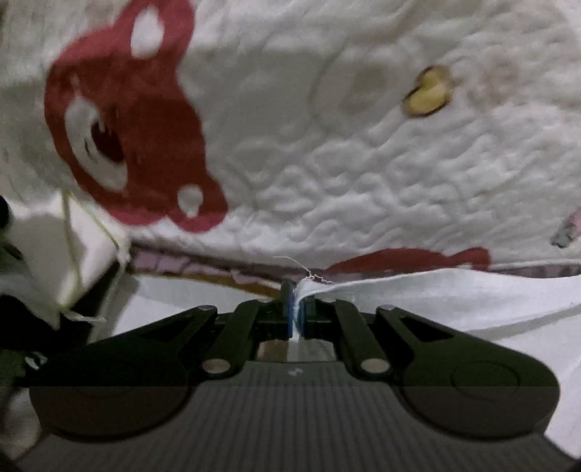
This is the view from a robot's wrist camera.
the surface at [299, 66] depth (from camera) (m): 0.171
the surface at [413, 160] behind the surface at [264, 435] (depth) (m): 0.174
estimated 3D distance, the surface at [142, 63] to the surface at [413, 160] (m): 0.242
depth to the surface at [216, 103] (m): 0.193
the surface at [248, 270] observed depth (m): 0.321
